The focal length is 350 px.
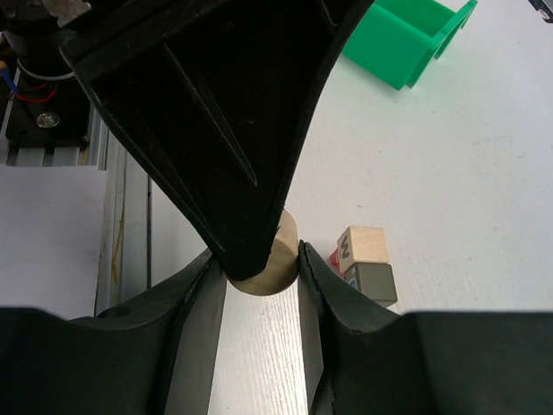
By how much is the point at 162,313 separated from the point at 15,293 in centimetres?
26.0

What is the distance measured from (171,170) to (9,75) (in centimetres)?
34.7

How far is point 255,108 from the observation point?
9.8cm

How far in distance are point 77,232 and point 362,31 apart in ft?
1.28

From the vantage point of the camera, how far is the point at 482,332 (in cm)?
3.2

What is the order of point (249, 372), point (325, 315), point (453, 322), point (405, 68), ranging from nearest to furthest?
point (453, 322), point (325, 315), point (249, 372), point (405, 68)

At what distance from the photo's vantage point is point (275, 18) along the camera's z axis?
0.09 meters

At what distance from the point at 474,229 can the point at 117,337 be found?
0.40 metres

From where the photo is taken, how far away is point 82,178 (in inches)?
12.63

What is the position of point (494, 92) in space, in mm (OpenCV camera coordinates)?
(309, -162, 493)

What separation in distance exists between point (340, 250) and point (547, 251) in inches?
9.82

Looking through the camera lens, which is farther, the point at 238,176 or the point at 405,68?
the point at 405,68

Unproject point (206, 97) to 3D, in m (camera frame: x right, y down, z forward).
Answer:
(-0.019, -0.030, 0.095)

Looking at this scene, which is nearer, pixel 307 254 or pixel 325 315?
pixel 325 315

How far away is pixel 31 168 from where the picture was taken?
31.7 centimetres

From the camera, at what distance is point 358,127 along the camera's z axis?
41.5 cm

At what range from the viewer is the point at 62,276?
0.28 meters

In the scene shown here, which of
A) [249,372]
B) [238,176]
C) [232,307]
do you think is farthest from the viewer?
[232,307]

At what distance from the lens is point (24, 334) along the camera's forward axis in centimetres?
3.4

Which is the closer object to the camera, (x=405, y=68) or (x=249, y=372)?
(x=249, y=372)

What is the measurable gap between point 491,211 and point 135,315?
413 mm

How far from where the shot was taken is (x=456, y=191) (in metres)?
0.39

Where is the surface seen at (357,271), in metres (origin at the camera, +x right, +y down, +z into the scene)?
(0.060, 0.047, 0.259)
